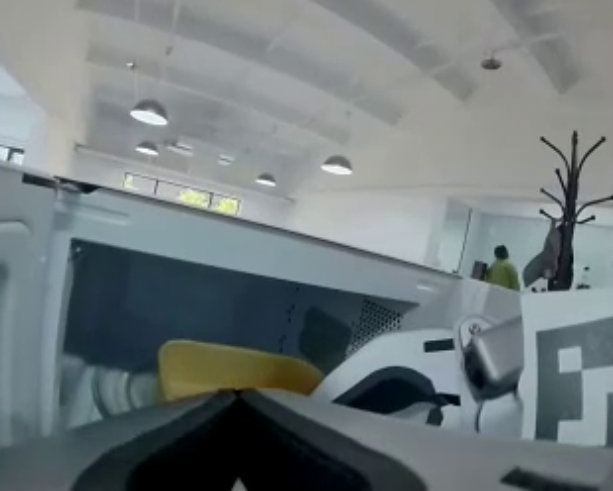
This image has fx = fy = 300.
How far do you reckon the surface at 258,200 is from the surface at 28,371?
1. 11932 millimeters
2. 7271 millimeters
2
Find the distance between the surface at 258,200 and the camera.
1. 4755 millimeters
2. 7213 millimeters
2
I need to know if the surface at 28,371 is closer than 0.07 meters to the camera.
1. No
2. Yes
1
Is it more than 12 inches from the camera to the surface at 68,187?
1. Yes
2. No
2
